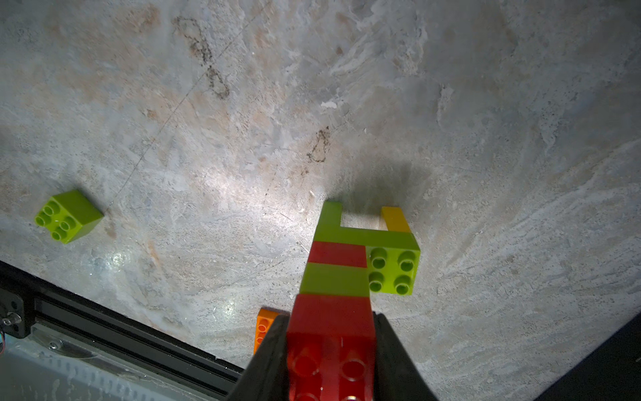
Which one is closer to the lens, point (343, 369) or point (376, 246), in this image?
point (343, 369)
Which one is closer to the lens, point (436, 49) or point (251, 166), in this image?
point (436, 49)
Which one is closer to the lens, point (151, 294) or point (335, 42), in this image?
point (335, 42)
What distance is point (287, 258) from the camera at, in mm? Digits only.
210
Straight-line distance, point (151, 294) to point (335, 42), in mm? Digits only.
287
